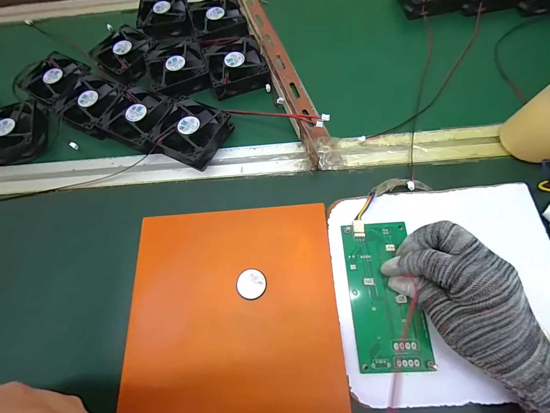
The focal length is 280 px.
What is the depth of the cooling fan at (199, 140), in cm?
36.2
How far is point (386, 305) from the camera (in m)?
0.263
